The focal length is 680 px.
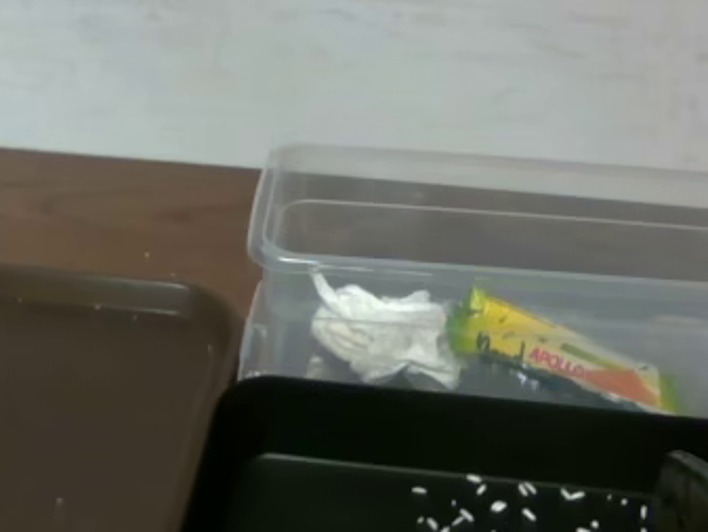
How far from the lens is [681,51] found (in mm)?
566

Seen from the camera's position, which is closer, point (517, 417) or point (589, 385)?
point (517, 417)

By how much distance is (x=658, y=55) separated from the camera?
56.8 cm

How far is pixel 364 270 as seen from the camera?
291 mm

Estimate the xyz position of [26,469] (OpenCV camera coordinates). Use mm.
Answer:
(-148, 92, 294)

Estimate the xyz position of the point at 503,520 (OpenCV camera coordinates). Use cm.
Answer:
(6.4, 11.1, 30.2)

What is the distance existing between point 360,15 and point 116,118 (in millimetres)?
231

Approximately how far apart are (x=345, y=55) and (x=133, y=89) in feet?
0.609

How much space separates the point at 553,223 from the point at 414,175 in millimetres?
91

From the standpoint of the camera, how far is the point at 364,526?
291 mm

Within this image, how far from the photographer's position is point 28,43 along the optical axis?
55.8cm

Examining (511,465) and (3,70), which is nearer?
(511,465)

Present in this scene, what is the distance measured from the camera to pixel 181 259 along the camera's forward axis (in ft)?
1.530

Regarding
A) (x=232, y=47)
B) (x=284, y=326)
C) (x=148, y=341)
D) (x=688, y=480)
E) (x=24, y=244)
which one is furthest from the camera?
(x=232, y=47)

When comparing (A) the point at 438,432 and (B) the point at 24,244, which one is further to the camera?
(B) the point at 24,244

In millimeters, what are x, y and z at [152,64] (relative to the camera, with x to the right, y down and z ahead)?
(-172, -172, 569)

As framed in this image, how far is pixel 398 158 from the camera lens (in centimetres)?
39.4

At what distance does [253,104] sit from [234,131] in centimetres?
3.1

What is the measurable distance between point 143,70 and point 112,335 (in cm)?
28.2

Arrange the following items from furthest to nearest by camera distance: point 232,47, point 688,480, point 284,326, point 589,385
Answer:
point 232,47
point 589,385
point 284,326
point 688,480

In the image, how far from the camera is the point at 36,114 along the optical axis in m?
0.589

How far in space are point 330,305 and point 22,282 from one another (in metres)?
0.219

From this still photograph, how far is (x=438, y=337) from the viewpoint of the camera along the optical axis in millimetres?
332
